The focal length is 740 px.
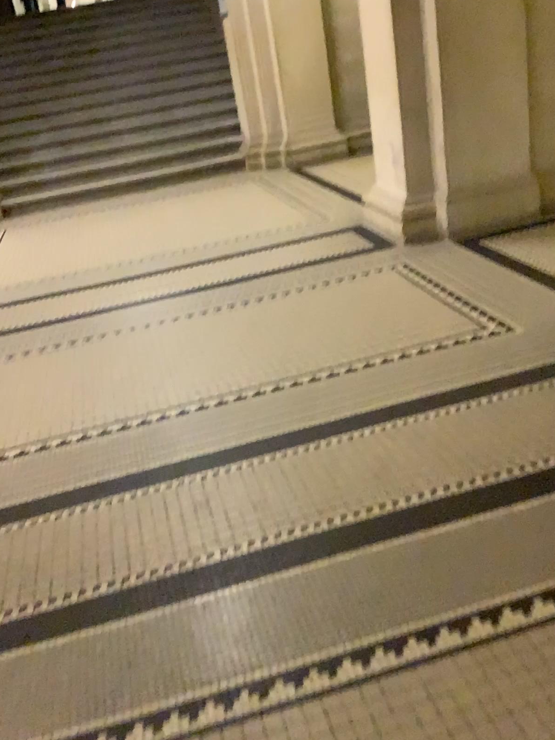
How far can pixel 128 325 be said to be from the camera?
4.14 m

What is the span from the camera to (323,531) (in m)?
2.19

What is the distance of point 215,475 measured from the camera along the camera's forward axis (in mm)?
2558

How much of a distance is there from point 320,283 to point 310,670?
2.85m

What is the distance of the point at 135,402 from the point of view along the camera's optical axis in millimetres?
3204

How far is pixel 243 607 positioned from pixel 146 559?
1.28ft

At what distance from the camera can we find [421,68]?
4.23 metres

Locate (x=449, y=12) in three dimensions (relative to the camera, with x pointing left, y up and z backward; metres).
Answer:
(-0.95, 1.98, -4.03)

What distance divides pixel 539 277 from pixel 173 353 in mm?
1937

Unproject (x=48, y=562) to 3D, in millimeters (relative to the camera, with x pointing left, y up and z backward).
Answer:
(688, -578, -2243)

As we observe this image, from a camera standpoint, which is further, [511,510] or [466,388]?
[466,388]

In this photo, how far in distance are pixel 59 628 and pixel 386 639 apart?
2.80 feet

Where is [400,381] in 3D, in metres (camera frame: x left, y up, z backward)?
(-0.50, -0.05, -3.01)

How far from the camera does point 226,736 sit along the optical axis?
1.60 metres

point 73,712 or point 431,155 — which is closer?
point 73,712

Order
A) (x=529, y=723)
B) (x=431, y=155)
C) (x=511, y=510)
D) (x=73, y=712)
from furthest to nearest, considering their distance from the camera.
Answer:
(x=431, y=155), (x=511, y=510), (x=73, y=712), (x=529, y=723)

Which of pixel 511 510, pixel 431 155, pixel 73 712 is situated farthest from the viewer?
pixel 431 155

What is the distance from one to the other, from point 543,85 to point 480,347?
2142mm

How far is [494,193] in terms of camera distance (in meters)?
4.51

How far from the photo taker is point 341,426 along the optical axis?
8.99 ft

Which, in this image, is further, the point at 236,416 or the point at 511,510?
the point at 236,416

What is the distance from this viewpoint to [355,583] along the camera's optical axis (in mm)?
1972

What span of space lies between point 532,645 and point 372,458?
2.98 ft
